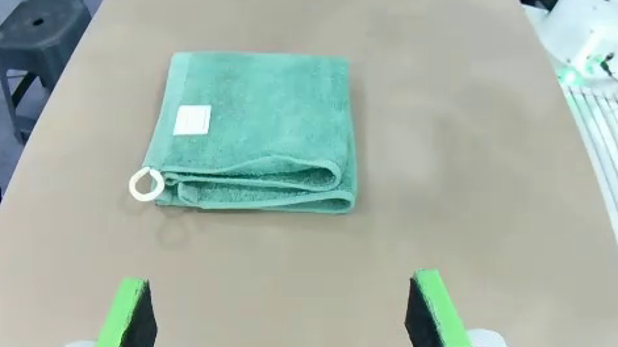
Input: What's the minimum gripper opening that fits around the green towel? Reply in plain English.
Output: roughly 0.182m
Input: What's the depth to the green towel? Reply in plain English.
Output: Its depth is about 0.434m.
